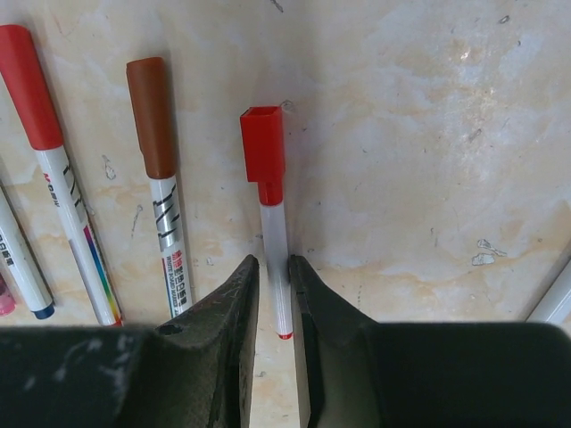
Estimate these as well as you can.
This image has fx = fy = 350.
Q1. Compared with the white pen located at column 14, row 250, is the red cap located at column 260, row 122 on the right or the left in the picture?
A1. Right.

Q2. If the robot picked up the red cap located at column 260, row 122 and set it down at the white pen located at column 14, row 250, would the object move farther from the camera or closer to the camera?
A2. Farther.

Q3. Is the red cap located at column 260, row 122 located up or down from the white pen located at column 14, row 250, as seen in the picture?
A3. Up.

